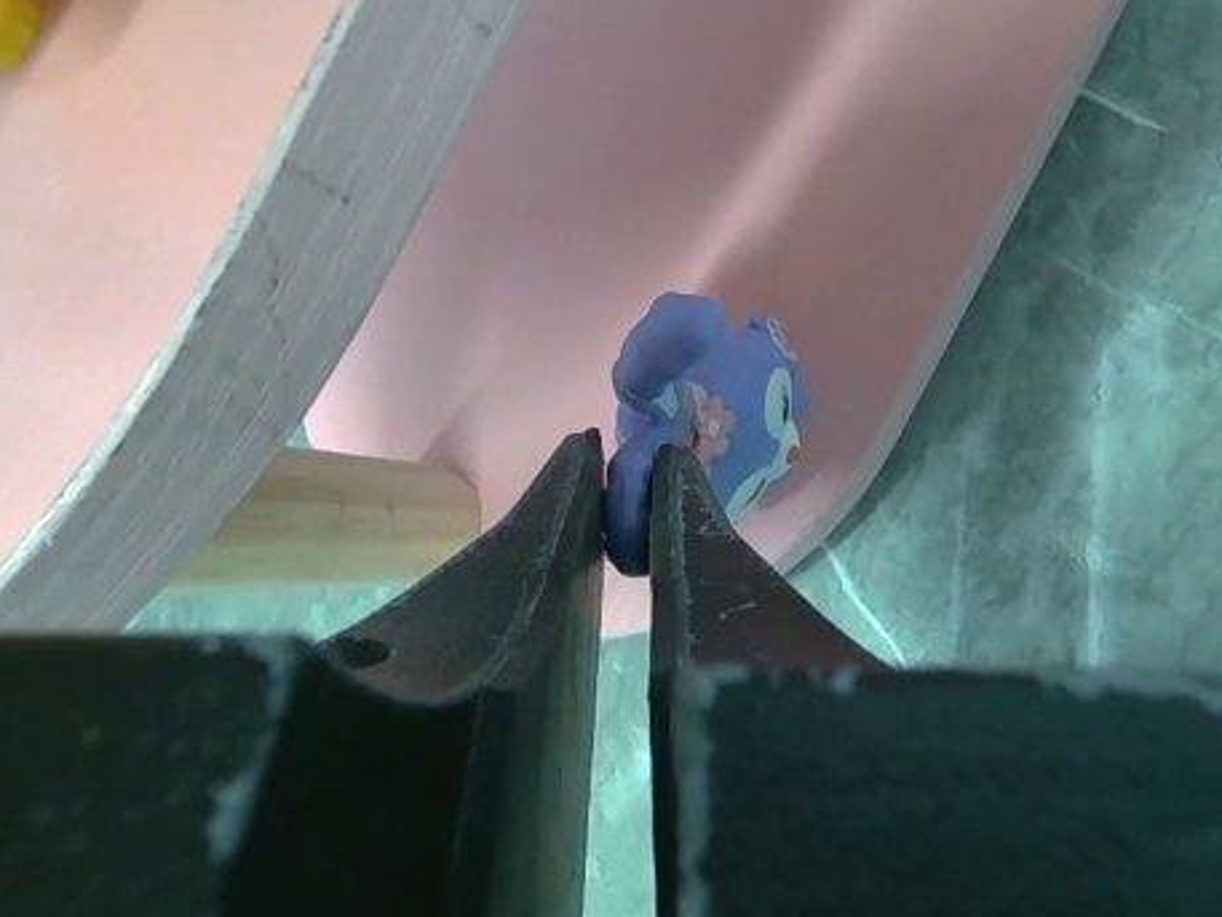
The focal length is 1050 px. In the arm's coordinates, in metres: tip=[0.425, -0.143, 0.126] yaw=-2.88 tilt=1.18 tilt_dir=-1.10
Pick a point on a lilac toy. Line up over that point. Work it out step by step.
Lilac toy: pixel (723, 407)
Going straight down, the gripper lands at: (636, 470)
Offset right in the picture ~ 0.004 m
Offset up in the picture ~ 0.012 m
Picture right, in the arm's axes = (cos(yaw), sin(yaw)) = (cos(-2.88), sin(-2.88)) = (-0.966, -0.259)
Picture up, in the arm's axes = (-sin(yaw), cos(yaw)) = (0.259, -0.966)
Move = offset right * picture right + offset up * picture up = 0.004 * (-0.966, -0.259) + 0.012 * (0.259, -0.966) = (-0.001, -0.013) m
New position = tip + move = (0.425, -0.143) + (-0.001, -0.013) = (0.424, -0.156) m
Length of the move = sqrt((-0.001)**2 + (-0.013)**2) = 0.013 m
Lined up before moving (within 0.02 m)? 0.013 < 0.02, so yes
